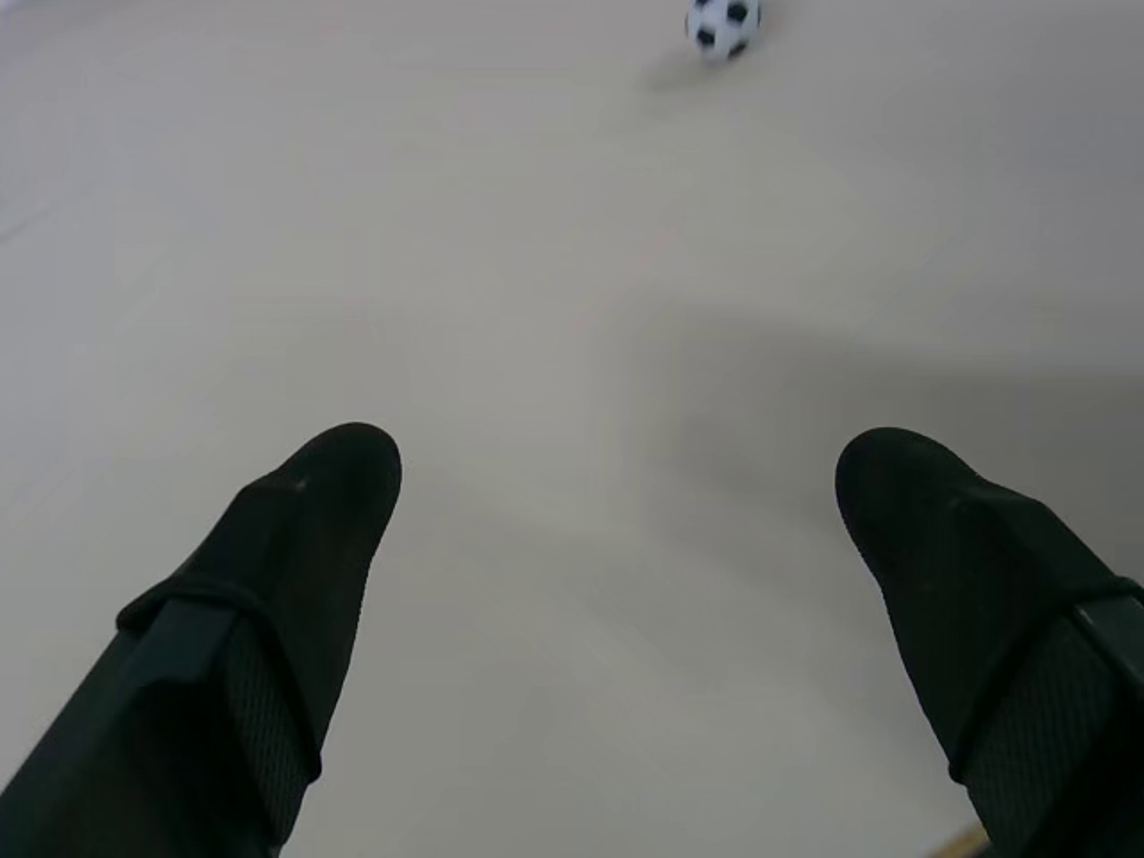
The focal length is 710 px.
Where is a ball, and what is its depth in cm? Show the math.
Pixel: (724, 27)
Opposite edges: (687, 31), (758, 31)
Span in pixels = 758 - 687 = 71 px
True span: about 2.6 cm
Depth = focal length * true span / span in pixels = 710 * 2.6 / 71 = 26.0 cm
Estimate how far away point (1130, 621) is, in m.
0.06
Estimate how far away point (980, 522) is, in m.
0.07
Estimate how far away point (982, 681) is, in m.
0.07
